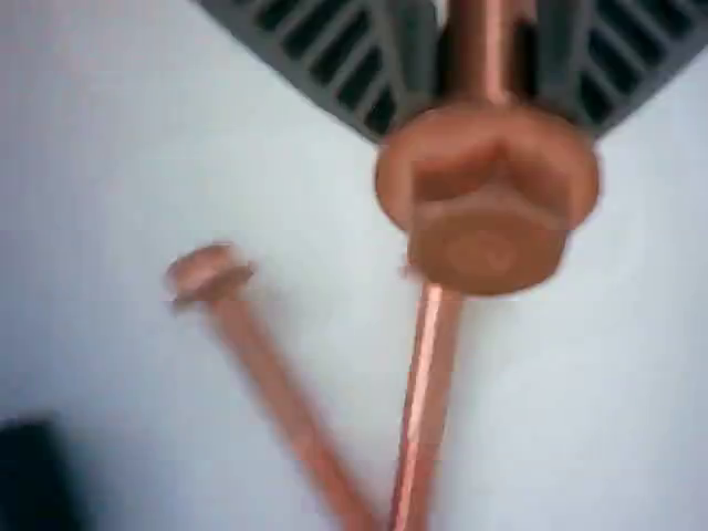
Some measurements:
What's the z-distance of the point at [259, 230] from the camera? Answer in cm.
22
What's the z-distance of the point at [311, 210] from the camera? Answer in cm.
22
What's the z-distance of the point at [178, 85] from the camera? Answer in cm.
20
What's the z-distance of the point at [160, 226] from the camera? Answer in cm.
22
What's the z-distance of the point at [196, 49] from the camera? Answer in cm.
19
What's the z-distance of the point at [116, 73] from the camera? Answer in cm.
20
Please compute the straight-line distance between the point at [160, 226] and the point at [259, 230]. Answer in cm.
4
